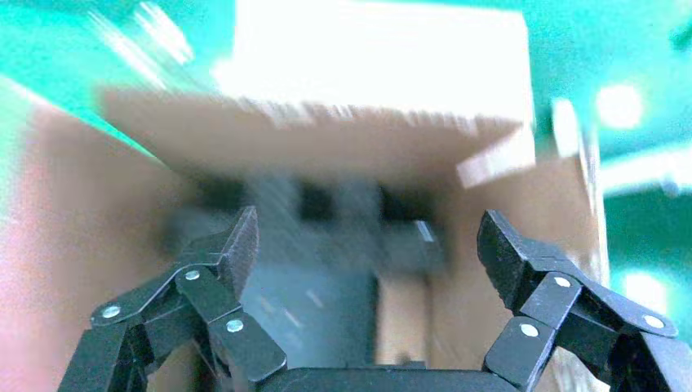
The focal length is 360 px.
[request] Give me the direct distance from pixel (107,320) to pixel (272,357). (Unit: millimeters)
[reply] 45
[request] Tell me which of pixel (586,19) and pixel (107,320) sits nearer to the lens.
[reply] pixel (107,320)
[request] ok so pixel (206,56) and pixel (185,321), which one is further away from the camera in this shot
[reply] pixel (206,56)
